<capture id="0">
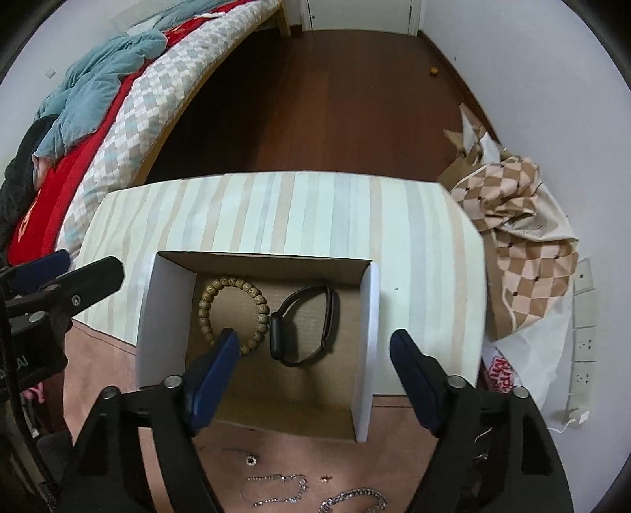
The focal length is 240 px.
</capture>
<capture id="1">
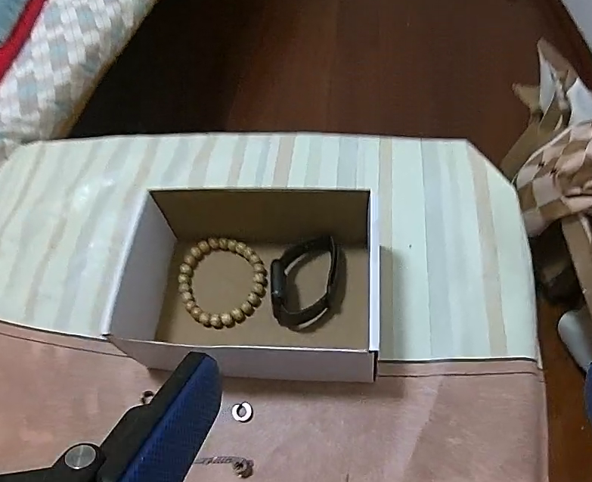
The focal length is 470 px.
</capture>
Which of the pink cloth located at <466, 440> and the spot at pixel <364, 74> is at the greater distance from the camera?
spot at pixel <364, 74>

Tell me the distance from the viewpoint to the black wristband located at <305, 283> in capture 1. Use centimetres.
36.5

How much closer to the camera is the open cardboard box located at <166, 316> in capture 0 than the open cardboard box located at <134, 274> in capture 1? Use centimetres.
14.2

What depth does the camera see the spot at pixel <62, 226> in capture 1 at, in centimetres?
43.3

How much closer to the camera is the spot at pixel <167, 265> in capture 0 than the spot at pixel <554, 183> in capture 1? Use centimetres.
40.7

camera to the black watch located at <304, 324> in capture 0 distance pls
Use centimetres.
21.2

